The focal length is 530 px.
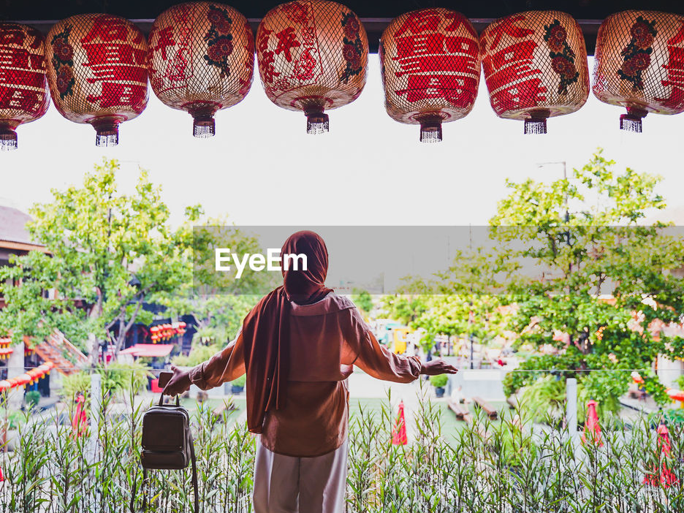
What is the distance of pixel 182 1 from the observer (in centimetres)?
190

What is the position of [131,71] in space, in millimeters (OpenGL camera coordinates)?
(-639, 561, -1613)

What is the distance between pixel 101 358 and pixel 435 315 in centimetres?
571

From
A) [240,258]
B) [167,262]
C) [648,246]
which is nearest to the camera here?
[648,246]

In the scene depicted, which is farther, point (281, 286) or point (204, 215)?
point (204, 215)

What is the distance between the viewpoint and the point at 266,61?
158cm

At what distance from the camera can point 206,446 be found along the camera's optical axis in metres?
1.91

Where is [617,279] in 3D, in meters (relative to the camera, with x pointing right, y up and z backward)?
(3.20, -0.27, -6.23)

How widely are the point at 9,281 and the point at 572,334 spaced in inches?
356

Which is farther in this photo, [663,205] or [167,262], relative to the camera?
[167,262]

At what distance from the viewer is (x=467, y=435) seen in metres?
1.90

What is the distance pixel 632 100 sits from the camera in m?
1.67

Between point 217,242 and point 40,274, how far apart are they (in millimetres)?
3157

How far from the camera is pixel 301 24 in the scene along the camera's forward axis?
1556mm

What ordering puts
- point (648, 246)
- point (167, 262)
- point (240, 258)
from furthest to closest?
1. point (240, 258)
2. point (167, 262)
3. point (648, 246)

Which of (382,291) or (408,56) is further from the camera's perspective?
(382,291)

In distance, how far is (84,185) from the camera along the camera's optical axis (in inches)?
335

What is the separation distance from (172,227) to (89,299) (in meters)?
1.76

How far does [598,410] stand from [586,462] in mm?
193

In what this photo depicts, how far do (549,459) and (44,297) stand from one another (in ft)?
29.1

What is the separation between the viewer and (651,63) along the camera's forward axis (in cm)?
162

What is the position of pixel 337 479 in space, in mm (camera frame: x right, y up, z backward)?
(-12, -603, -1439)

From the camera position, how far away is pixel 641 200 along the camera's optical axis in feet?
21.2
